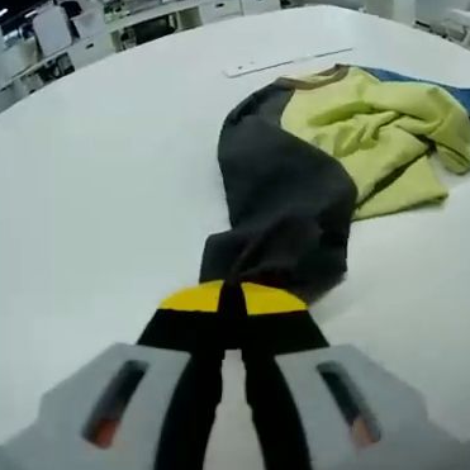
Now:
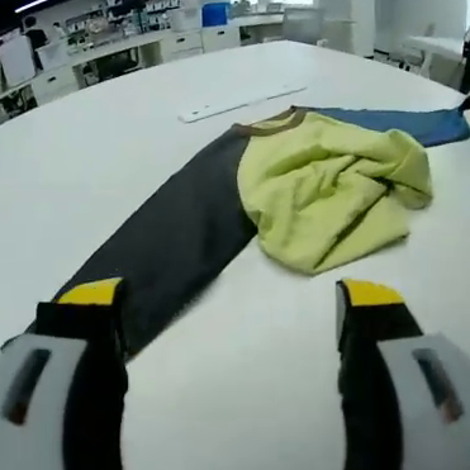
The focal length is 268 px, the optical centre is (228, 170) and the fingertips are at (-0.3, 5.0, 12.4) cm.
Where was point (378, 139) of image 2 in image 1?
[420, 97]
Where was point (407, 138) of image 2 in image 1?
[449, 98]
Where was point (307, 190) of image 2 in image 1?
[347, 139]
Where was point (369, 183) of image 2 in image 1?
[409, 139]
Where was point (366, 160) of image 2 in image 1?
[408, 117]
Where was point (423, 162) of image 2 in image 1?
[466, 125]
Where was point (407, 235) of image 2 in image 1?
[445, 197]
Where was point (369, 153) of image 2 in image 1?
[411, 111]
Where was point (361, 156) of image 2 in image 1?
[403, 113]
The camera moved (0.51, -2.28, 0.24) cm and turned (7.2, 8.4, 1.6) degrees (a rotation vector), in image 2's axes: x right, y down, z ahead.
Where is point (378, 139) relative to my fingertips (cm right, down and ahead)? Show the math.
Same point in image 1: (420, 97)
Lens distortion: too large to triangulate
Estimated depth ~ 28.1 cm
Right of the camera ~ 17.8 cm
Down from the camera ~ -3.6 cm
Offset = (right, down, depth) - fingertips = (17.8, -3.6, 28.1) - (-0.3, 5.0, 12.4) = (18.1, -8.6, 15.7) cm
Would closing now pinch that exact spot? no
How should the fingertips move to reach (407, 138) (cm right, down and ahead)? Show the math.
Same point in image 1: (449, 98)
Lens distortion: too large to triangulate
Estimated depth ~ 24.8 cm
Right of the camera ~ 19.9 cm
Down from the camera ~ -3.5 cm
Offset = (right, down, depth) - fingertips = (19.9, -3.5, 24.8) - (-0.3, 5.0, 12.4) = (20.2, -8.5, 12.4) cm
Would closing now pinch that exact spot? no
